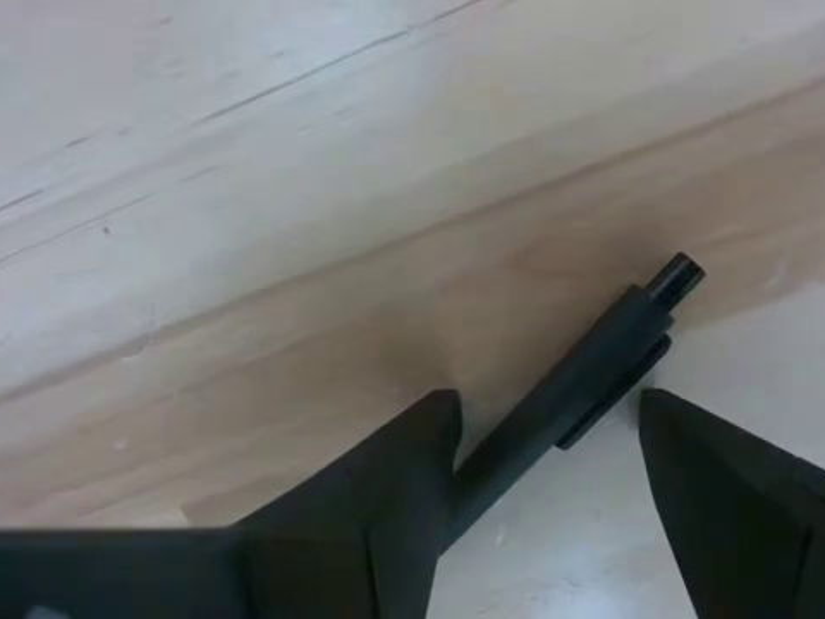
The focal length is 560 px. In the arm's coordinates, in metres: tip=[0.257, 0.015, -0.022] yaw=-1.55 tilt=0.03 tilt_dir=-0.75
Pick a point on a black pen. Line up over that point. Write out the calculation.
Black pen: at (602, 379)
Where the gripper would land: (547, 407)
Error right in the picture ≈ 0.009 m
Error up in the picture ≈ 0.009 m
Picture right, in the arm's axes = (cos(yaw), sin(yaw)) = (cos(-1.55), sin(-1.55)) = (0.021, -1.000)
Picture up, in the arm's axes = (-sin(yaw), cos(yaw)) = (1.000, 0.021)
Move = error right × picture right + error up × picture up = 0.009 × (0.021, -1.000) + 0.009 × (1.000, 0.021) = (0.009, -0.009) m
Goal = tip + move = (0.257, 0.015) + (0.009, -0.009) = (0.266, 0.006) m
Length of the move = √(0.009² + (-0.009)²) = 0.013 m
Lined up before the move (within 0.02 m)? 0.013 < 0.02, so yes
